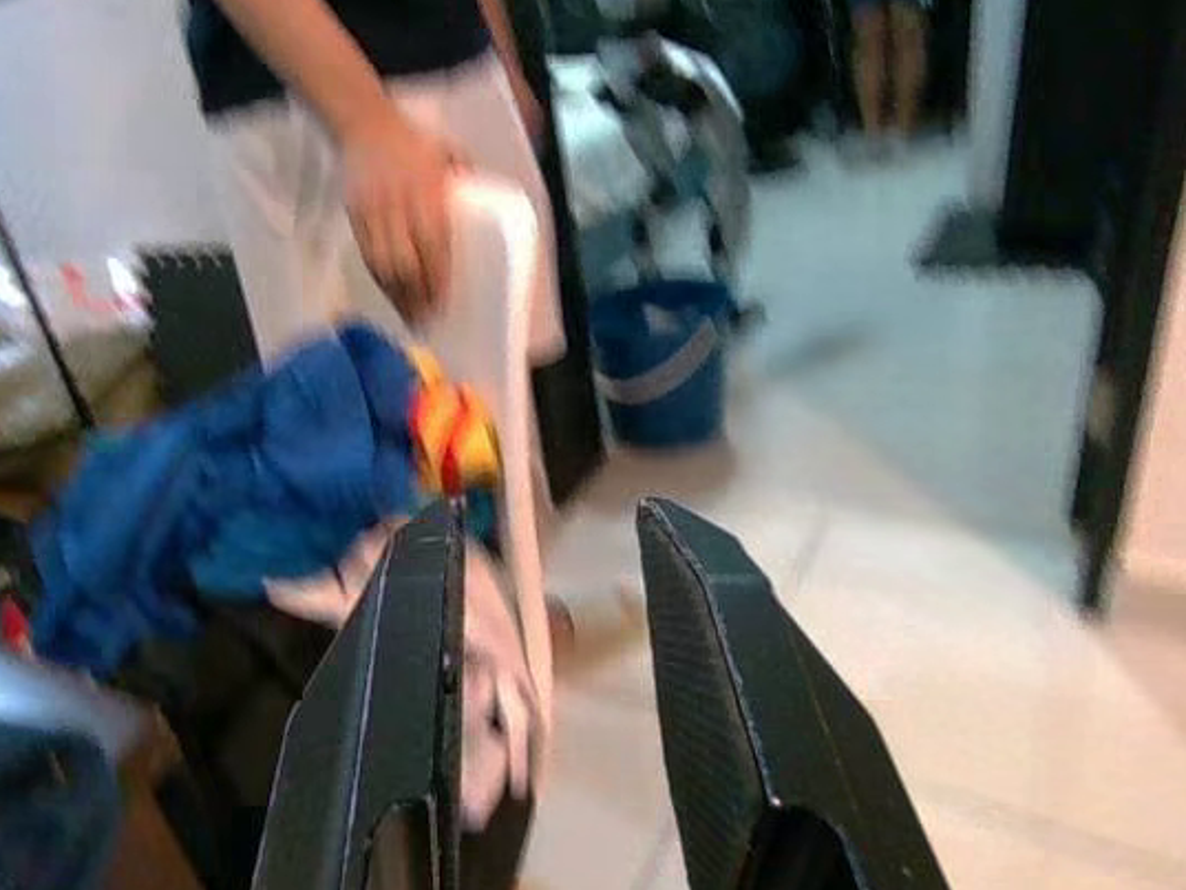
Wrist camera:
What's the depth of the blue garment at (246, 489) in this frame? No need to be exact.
Roughly 20 inches.
